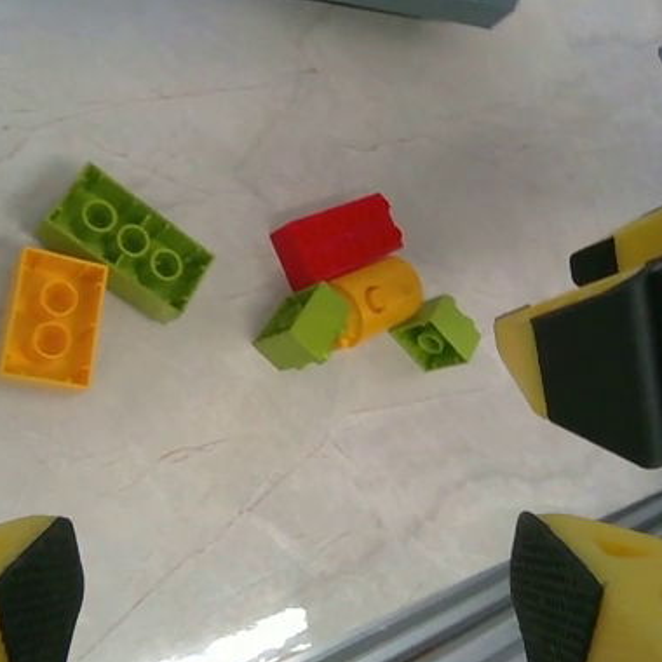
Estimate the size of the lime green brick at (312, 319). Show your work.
Physical size ≈ 4.4 cm
Edge pixels: (278, 368), (333, 290)
Size in pixels = √((333 - 278)² + (368 - 290)²) = 95 px
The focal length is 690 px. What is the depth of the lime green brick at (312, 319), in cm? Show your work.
Depth = focal length × physical size / size in pixels = 690 × 4.4 / 95 = 32.0 cm
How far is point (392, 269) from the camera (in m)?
0.335
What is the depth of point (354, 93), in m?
0.389
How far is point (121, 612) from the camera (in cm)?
25.4
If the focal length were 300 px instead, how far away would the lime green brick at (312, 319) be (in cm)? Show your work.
Depth = focal length × physical size / size in pixels = 300 × 4.4 / 95 = 13.9 cm
